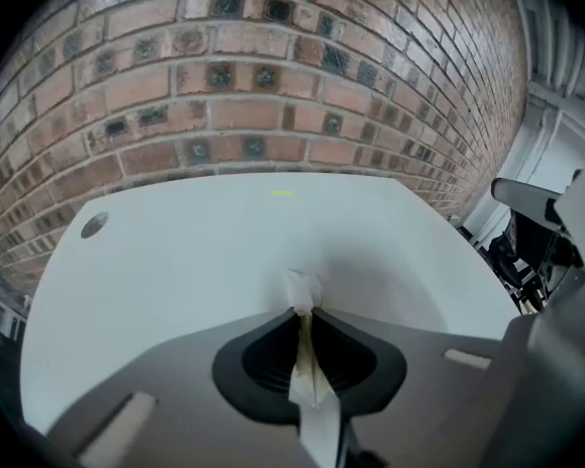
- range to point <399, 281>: 0.150 m
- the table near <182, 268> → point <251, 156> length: 0.225 m
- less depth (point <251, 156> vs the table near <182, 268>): the table near <182, 268>
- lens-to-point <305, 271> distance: 0.148 m
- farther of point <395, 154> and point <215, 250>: point <395, 154>
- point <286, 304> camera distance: 0.131 m
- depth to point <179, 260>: 0.136 m
